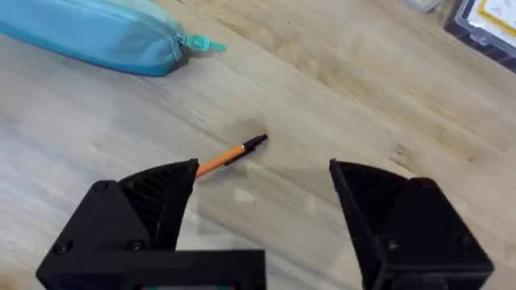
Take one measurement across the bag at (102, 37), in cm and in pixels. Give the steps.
Real size ≈ 22.8 cm
Edge pixels: (13, 37), (205, 37)
Size in pixels = 205 − 13 = 192 px
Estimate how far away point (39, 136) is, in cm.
35.2
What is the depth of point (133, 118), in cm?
36.5
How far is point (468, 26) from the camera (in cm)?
39.0
